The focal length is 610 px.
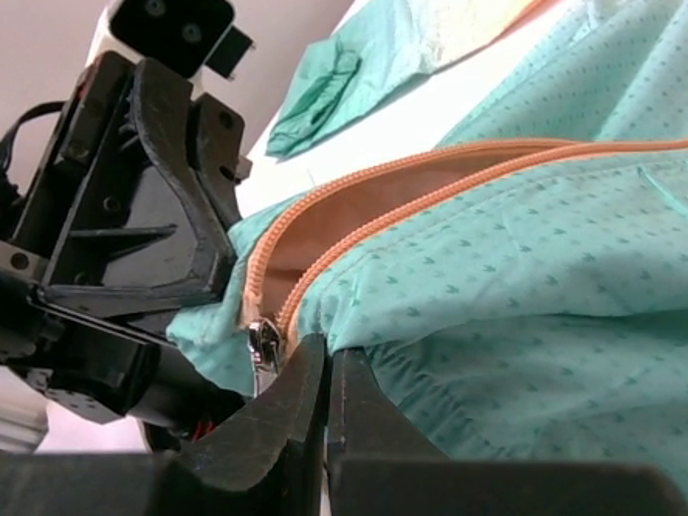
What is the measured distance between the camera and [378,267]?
5.74 inches

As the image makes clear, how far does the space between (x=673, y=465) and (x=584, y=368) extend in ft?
0.140

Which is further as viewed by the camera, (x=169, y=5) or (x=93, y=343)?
(x=93, y=343)

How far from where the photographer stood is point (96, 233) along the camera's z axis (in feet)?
0.687

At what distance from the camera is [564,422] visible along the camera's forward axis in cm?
15.7

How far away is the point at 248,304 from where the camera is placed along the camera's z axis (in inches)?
6.37

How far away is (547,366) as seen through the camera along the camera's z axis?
0.499 ft

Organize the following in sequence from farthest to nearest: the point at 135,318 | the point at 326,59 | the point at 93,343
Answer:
the point at 326,59, the point at 93,343, the point at 135,318

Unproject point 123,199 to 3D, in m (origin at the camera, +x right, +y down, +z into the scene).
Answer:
(-0.081, -0.021, 0.223)

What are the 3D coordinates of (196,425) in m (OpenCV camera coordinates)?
(-0.114, 0.127, 0.458)

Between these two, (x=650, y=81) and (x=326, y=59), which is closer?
(x=650, y=81)

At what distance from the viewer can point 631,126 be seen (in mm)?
293

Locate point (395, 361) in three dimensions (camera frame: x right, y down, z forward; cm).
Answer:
(1.1, 2.4, 14.1)

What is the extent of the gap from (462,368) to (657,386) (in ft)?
0.180

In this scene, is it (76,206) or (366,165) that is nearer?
(76,206)

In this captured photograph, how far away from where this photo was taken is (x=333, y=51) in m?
0.633

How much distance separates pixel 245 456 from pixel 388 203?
0.109m

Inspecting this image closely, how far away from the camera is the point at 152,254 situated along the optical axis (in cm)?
19.5

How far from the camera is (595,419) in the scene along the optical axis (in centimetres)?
16.0

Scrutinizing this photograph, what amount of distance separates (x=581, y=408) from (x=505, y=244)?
0.046 metres

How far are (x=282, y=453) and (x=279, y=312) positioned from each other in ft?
0.272

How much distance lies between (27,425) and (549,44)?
0.719 m

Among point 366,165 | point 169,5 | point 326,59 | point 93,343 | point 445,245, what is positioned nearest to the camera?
point 445,245
